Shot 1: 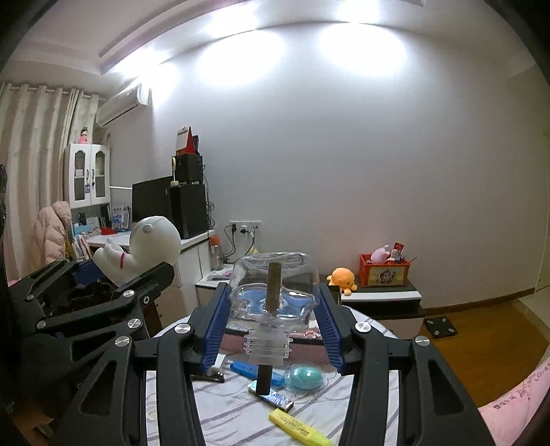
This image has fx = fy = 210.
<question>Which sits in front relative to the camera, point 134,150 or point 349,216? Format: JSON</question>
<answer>{"answer": "point 349,216"}</answer>
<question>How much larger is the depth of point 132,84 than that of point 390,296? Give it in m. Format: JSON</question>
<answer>{"answer_m": 0.36}</answer>
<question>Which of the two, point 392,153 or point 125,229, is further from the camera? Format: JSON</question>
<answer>{"answer": "point 125,229"}</answer>
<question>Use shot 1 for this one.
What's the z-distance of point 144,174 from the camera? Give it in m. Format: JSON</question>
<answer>{"answer_m": 1.73}</answer>
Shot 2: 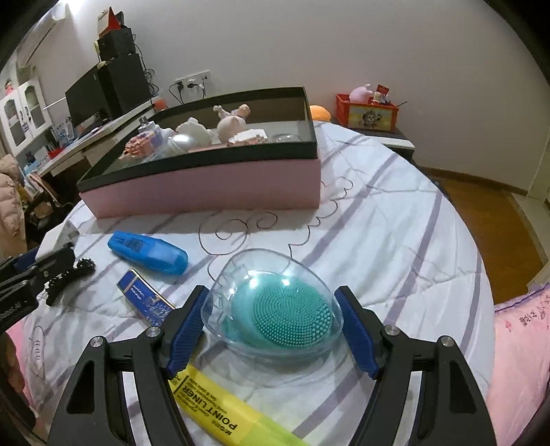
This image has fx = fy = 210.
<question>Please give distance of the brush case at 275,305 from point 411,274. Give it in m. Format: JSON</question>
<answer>{"answer_m": 0.09}</answer>
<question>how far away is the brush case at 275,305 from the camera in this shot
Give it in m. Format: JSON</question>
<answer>{"answer_m": 0.09}</answer>
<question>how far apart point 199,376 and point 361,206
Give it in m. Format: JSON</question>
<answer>{"answer_m": 0.17}</answer>
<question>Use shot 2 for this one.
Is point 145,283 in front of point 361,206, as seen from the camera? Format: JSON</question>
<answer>{"answer": true}</answer>
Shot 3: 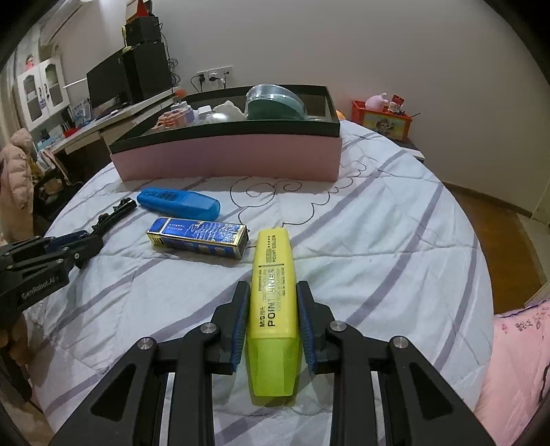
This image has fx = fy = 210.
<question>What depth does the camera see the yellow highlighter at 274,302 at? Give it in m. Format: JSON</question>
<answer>{"answer_m": 0.10}</answer>
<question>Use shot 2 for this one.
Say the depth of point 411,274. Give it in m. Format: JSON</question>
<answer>{"answer_m": 0.11}</answer>
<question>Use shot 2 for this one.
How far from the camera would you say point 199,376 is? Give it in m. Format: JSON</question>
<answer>{"answer_m": 0.09}</answer>
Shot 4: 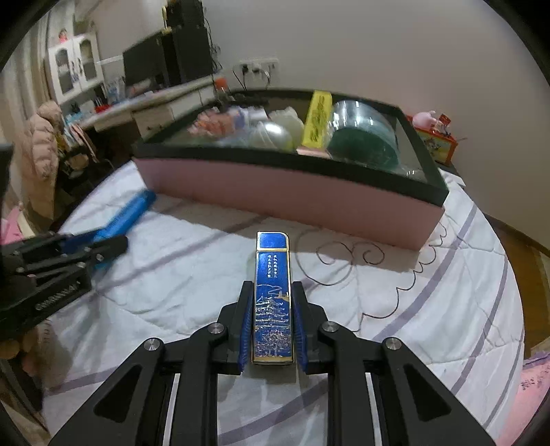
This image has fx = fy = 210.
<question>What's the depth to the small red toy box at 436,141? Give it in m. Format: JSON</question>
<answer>{"answer_m": 0.74}</answer>
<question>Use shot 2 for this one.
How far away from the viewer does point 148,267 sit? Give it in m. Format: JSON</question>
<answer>{"answer_m": 0.14}</answer>
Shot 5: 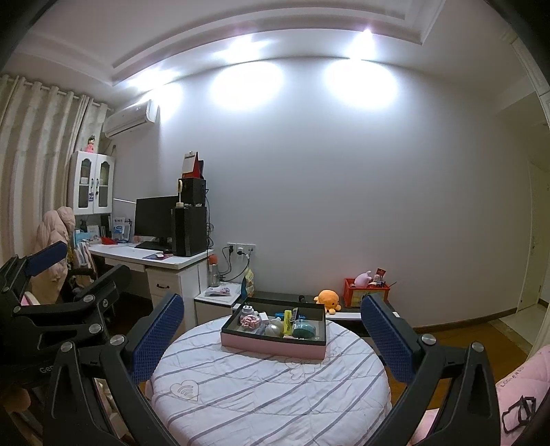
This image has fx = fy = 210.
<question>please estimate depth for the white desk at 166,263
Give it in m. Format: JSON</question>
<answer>{"answer_m": 1.25}</answer>
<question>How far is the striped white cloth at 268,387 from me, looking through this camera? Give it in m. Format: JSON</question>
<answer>{"answer_m": 0.36}</answer>
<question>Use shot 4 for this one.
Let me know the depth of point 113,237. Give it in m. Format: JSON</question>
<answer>{"answer_m": 0.14}</answer>
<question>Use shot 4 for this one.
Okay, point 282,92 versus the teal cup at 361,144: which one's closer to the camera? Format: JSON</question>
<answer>{"answer": "teal cup at 361,144"}</answer>
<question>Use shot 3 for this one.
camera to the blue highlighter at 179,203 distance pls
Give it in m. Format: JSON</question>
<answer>{"answer_m": 0.16}</answer>
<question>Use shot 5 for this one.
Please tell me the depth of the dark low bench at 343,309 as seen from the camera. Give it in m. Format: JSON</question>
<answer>{"answer_m": 1.35}</answer>
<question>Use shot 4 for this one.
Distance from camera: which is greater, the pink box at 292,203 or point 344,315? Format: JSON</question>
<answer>{"answer": "pink box at 292,203"}</answer>
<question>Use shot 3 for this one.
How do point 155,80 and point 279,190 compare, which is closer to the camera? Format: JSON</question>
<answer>{"answer": "point 279,190"}</answer>
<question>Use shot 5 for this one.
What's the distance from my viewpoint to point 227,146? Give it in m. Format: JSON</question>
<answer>{"answer_m": 1.65}</answer>
